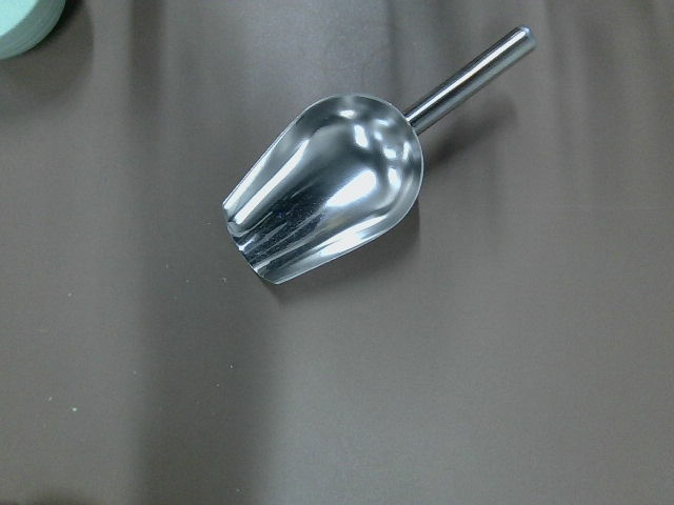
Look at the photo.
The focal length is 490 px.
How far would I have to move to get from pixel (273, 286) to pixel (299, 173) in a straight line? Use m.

Close to 0.084m.

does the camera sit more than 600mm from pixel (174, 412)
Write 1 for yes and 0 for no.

0

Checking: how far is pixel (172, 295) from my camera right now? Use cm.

Roughly 35.3cm from the viewpoint.

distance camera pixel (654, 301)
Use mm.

It's 342mm away.

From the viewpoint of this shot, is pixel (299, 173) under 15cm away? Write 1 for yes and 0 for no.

0

